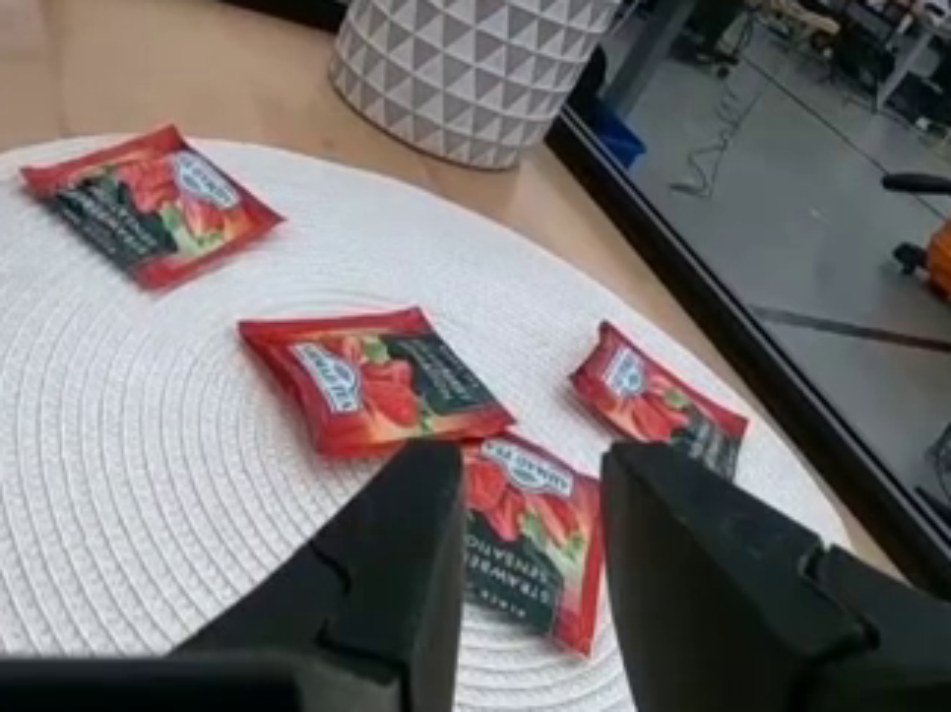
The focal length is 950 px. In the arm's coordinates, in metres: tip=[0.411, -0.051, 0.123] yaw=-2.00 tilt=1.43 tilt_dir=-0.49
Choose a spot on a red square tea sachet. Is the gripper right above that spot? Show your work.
Red square tea sachet: pixel (536, 530)
Spot straight below the gripper: below the picture
Offset right in the picture ≈ 0.070 m
Offset up in the picture ≈ 0.130 m
Picture right, in the arm's axes = (cos(yaw), sin(yaw)) = (cos(-2.00), sin(-2.00)) = (-0.416, -0.909)
Picture up, in the arm's axes = (-sin(yaw), cos(yaw)) = (0.909, -0.416)
Move = offset right * picture right + offset up * picture up = 0.070 * (-0.416, -0.909) + 0.130 * (0.909, -0.416) = (0.089, -0.118) m
Target = tip + move = (0.411, -0.051) + (0.089, -0.118) = (0.500, -0.169) m
Distance to move = sqrt(0.089^2 + (-0.118)^2) = 0.148 m
Lined up (within 0.02 m)? 0.148 >= 0.02, so no
